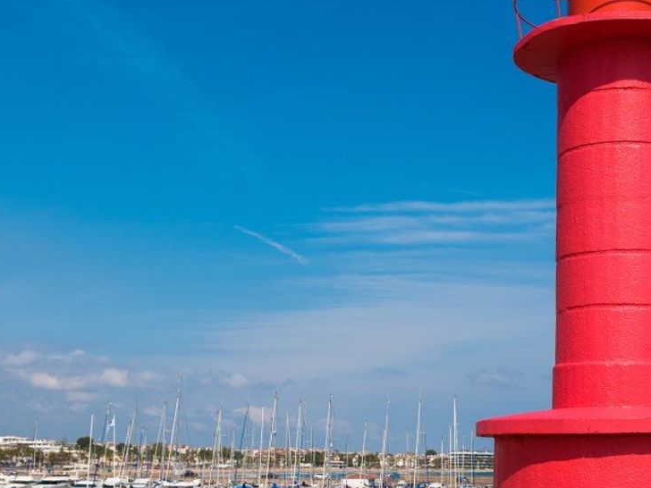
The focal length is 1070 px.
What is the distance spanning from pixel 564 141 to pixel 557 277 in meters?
1.03

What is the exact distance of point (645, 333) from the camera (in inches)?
297

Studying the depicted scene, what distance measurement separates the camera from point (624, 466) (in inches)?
278

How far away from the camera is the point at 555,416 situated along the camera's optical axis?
736 cm

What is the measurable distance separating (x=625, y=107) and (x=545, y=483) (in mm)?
2814

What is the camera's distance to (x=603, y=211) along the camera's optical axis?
304 inches

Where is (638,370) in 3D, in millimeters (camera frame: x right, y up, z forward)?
(2241, -900, 7431)

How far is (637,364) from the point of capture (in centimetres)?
745

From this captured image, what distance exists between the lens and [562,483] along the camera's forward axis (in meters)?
7.26

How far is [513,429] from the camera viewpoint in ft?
24.6

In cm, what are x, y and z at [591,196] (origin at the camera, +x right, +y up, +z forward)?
(196, 35, 778)

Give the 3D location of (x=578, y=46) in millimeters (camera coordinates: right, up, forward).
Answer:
(1911, 1481, 8068)

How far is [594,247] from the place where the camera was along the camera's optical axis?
7.72 m

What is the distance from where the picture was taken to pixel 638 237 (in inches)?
300
